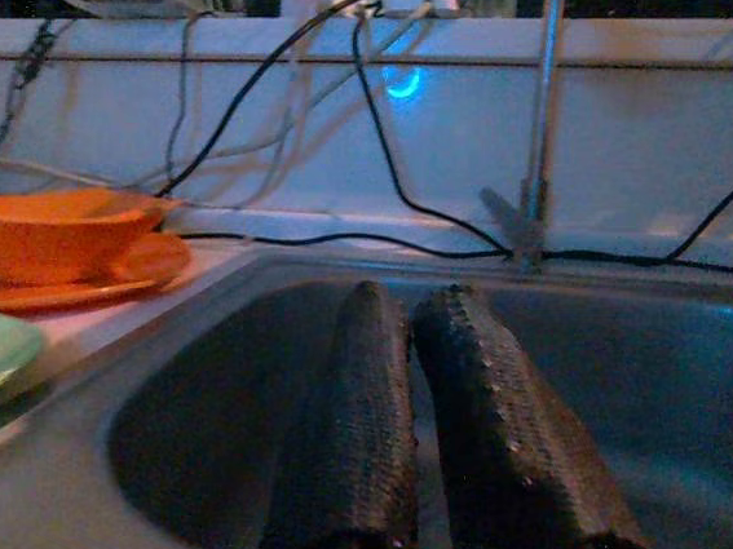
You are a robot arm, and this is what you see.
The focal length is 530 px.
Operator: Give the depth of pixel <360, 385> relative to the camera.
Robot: Roughly 6.7 centimeters from the viewpoint.
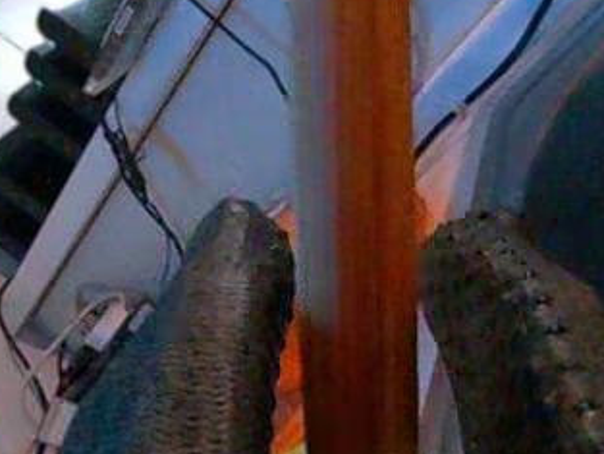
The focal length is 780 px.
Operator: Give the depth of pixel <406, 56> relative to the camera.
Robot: Roughly 9.0 centimeters from the viewpoint.
